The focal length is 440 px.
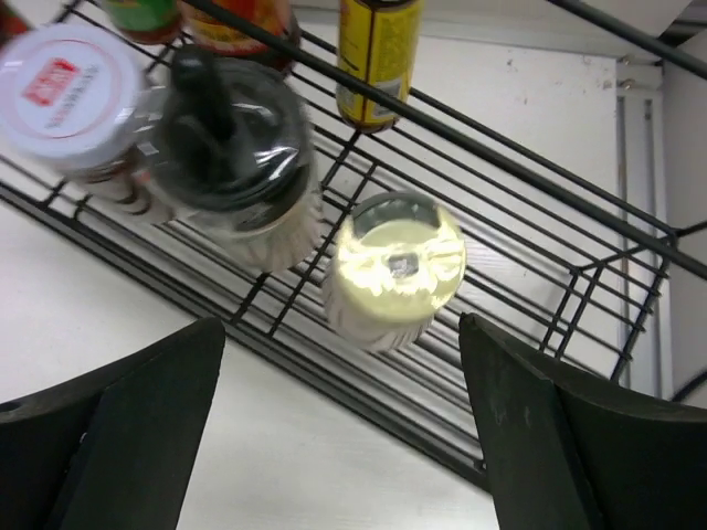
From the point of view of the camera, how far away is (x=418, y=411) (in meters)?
0.38

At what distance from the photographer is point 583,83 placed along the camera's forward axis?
0.45 metres

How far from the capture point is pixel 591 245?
41.7 centimetres

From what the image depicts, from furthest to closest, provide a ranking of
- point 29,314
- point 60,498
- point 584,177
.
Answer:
point 584,177
point 29,314
point 60,498

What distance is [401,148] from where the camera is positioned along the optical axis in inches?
16.91

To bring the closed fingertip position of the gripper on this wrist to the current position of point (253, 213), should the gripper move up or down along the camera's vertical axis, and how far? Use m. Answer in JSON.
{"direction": "up", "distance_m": 0.039}

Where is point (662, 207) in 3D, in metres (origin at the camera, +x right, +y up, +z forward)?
(0.318, 0.063, 0.448)

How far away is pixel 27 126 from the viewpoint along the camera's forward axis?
173 mm

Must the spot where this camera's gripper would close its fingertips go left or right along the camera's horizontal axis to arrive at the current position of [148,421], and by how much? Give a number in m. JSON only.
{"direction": "left", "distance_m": 0.041}

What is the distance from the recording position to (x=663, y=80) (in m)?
0.48

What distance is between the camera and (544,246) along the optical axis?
0.42 meters

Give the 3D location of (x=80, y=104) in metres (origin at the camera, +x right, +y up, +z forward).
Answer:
(-0.112, 0.066, 0.175)

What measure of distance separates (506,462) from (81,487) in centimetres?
8.8

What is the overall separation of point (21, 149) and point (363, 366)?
290 mm

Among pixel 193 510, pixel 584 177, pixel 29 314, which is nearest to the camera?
pixel 193 510

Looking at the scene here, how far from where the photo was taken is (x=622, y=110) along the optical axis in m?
0.47

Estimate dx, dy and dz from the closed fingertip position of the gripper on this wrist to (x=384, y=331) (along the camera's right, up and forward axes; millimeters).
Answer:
(17, -5, 20)

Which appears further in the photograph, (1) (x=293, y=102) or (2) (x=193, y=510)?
(2) (x=193, y=510)

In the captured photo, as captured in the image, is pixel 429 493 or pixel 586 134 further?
pixel 586 134

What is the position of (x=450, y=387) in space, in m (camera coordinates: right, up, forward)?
(0.084, -0.106, 0.388)

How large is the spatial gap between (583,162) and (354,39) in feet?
1.07

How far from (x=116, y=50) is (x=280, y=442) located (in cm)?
31.2

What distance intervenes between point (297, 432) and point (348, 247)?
0.27 m

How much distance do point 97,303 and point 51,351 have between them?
57 mm

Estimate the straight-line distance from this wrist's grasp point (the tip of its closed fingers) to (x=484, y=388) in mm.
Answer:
52

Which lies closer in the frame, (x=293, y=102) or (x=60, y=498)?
(x=60, y=498)

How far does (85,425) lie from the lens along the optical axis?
0.245 feet
